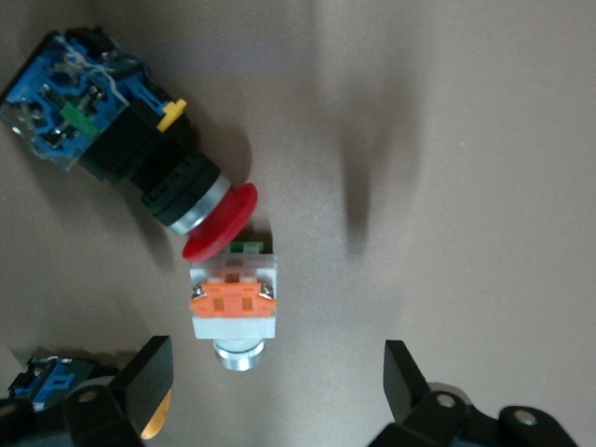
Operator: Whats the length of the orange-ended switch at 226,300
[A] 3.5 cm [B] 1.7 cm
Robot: [A] 3.5 cm
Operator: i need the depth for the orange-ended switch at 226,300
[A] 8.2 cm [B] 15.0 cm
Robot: [B] 15.0 cm
